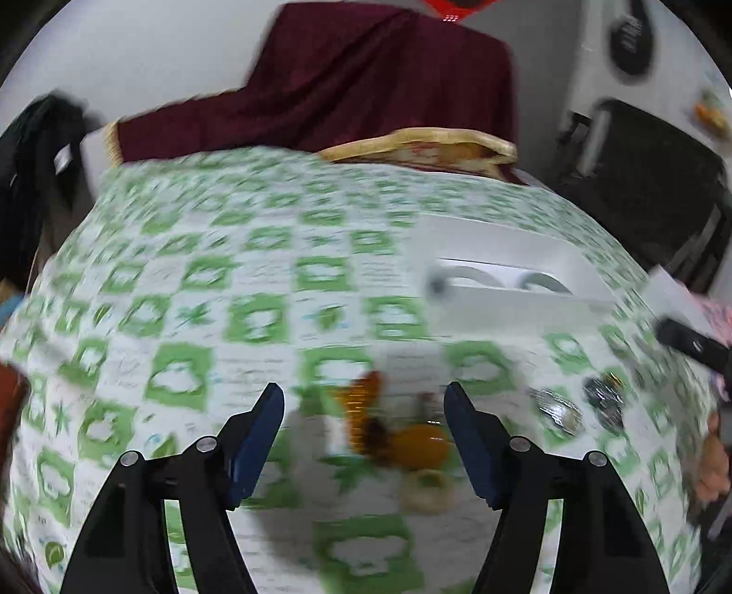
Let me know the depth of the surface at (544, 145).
76.0 cm
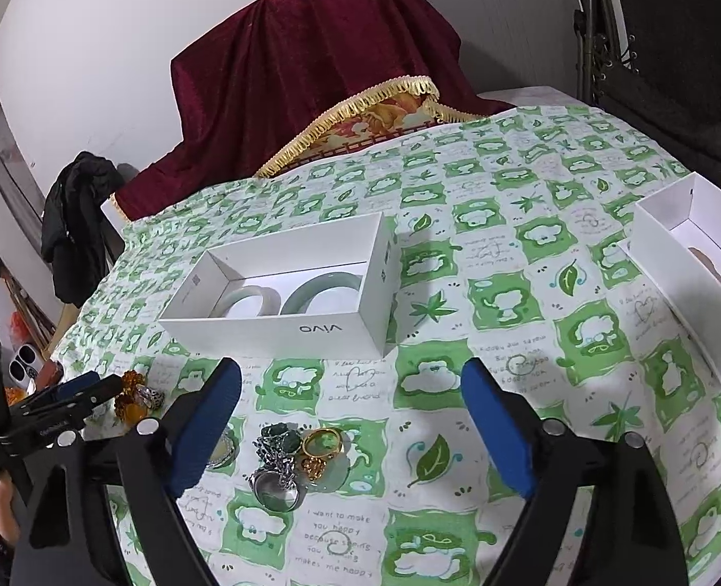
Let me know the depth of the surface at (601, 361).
13.0 cm
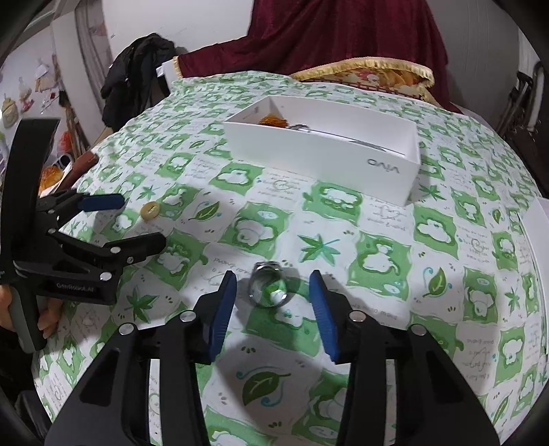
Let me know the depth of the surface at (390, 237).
13.8 cm
